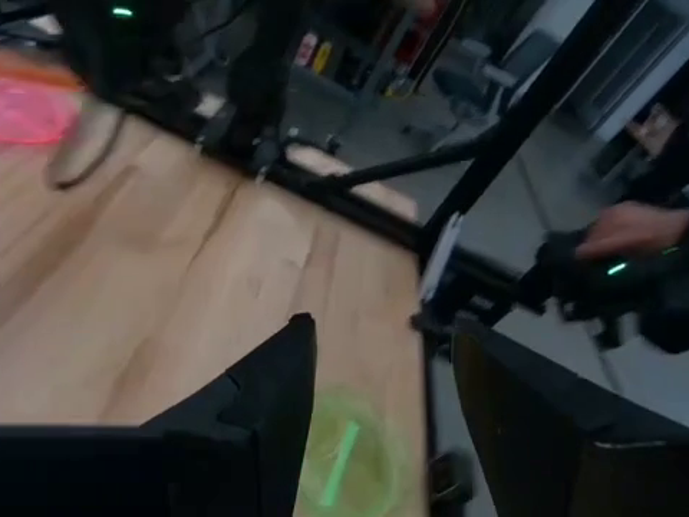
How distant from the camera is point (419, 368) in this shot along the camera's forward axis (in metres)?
0.645

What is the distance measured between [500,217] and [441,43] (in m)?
1.468

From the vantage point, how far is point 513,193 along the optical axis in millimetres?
4035

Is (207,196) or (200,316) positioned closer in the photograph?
(200,316)

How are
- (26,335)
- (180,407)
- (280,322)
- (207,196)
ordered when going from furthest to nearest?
(207,196)
(280,322)
(26,335)
(180,407)

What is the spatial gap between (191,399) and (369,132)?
3462 mm

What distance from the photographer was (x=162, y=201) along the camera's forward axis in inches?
24.61

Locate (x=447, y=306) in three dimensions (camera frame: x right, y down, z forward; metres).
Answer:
(0.201, 0.094, 0.907)

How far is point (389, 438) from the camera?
53.7cm

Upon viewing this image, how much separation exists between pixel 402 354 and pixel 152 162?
1.475 ft

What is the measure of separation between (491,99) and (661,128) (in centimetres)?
281.6

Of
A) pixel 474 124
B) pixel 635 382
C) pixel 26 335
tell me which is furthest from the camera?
pixel 474 124

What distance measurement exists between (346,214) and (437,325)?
25.2 centimetres

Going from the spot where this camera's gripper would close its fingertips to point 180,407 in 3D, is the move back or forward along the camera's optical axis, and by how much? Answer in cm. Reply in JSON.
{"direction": "back", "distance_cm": 4.5}

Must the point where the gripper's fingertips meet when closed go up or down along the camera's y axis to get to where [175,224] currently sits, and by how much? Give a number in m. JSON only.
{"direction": "up", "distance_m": 0.064}

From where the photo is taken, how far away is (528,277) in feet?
2.973

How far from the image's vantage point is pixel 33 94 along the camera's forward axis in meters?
0.650

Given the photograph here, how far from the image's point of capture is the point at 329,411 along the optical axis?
0.525 meters

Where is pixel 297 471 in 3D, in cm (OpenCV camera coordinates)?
(-0.9, 3.9, 8.5)

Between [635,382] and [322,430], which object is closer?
[322,430]

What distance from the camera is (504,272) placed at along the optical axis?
92.4 centimetres

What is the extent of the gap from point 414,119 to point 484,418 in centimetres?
401.8

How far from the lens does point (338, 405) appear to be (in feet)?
1.754

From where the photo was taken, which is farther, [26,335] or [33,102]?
[33,102]

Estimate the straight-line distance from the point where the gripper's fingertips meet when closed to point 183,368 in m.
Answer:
0.415

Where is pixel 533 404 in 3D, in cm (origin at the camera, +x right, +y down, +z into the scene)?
(2.9, 2.2, 7.0)

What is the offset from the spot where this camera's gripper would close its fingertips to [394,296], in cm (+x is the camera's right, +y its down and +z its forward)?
(6.7, 4.0, 62.6)
